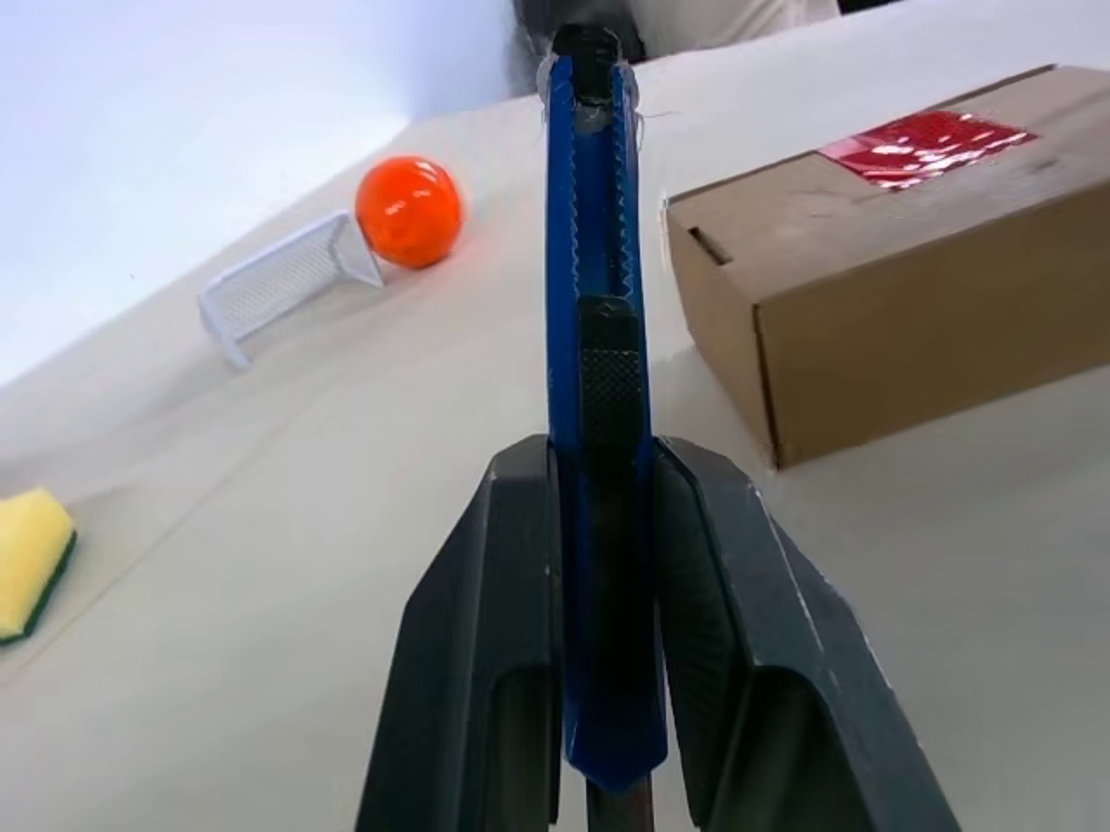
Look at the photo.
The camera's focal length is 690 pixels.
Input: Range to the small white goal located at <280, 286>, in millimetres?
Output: approx. 429 mm
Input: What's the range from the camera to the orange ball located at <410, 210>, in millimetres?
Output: approx. 424 mm
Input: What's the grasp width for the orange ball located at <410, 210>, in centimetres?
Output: approx. 7 cm
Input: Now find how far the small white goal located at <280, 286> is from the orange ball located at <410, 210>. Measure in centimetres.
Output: approx. 10 cm
